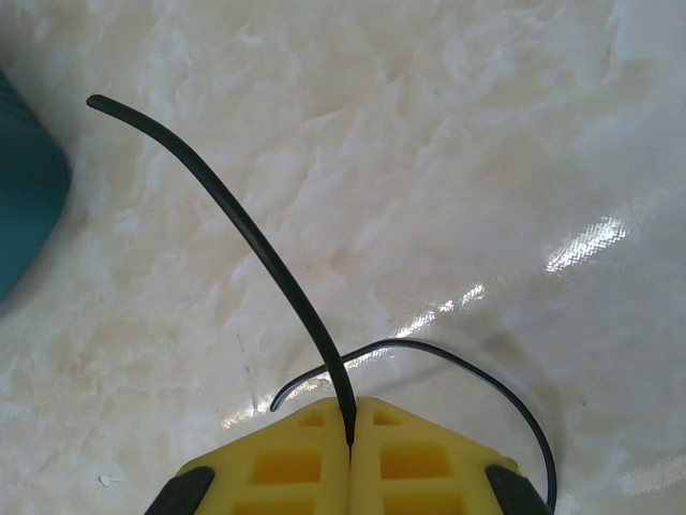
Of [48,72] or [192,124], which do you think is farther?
[48,72]

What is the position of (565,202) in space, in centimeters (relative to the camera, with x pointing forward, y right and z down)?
(16.2, 8.6, -2.3)

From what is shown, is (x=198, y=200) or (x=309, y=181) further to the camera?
(x=198, y=200)

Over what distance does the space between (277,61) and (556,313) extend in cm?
17.3

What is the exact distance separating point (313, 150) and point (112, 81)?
0.143 metres

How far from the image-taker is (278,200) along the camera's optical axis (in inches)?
8.13

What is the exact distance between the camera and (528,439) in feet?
0.540

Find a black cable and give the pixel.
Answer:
(247,232)

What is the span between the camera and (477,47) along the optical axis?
0.574 feet

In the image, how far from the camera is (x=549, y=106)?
0.165 meters

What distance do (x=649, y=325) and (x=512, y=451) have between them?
2.74 inches

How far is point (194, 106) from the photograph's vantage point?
22.6 cm

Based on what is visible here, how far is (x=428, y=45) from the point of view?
0.182 metres

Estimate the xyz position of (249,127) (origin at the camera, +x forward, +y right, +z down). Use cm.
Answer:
(21.4, -4.8, -6.8)

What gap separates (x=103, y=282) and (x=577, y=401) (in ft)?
0.819

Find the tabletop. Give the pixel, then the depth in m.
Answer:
(482, 162), 0.173 m

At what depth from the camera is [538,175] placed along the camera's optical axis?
0.166 metres

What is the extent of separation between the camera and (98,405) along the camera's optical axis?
0.246m

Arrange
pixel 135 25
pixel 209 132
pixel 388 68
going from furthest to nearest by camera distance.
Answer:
pixel 135 25, pixel 209 132, pixel 388 68
